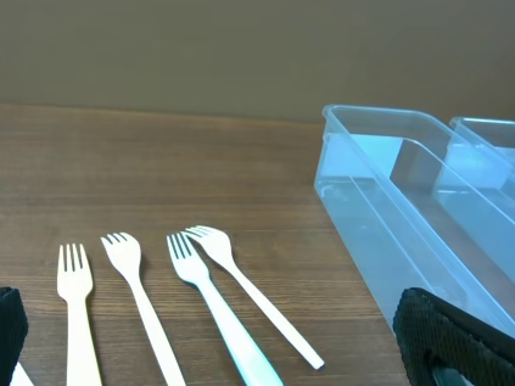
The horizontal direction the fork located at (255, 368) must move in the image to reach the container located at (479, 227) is right.
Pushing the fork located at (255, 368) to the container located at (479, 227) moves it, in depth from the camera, farther
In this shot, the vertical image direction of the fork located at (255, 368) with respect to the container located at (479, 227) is down.
